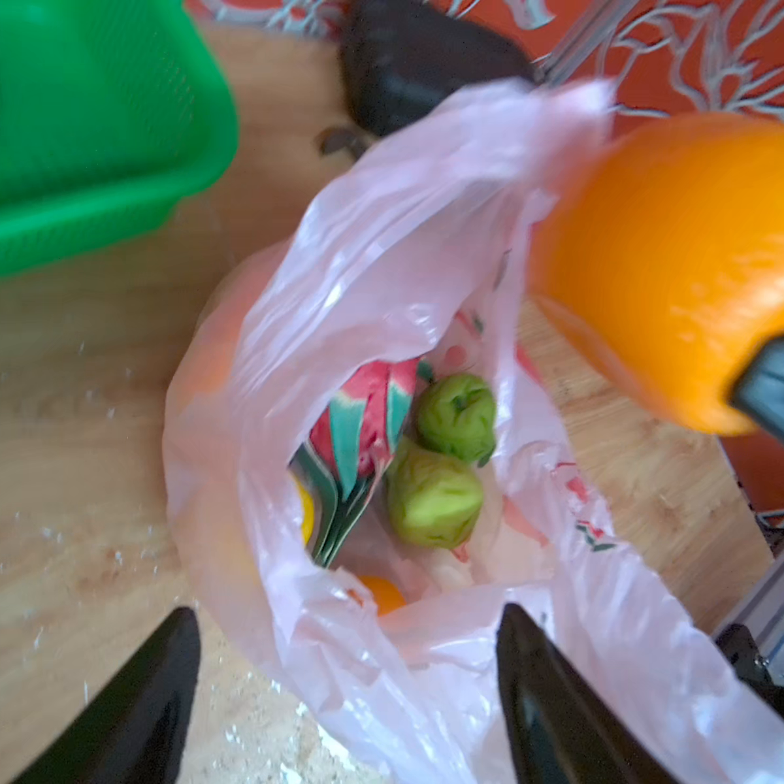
Input: Would a 64 centimetres advance along the gripper axis leave the fingertips short of the level of the green basket at (115, 134)? Write 1 for yes and 0 for no.
Output: 0
Input: Sideways direction to move the gripper toward the green basket at (115, 134)?
Output: Left
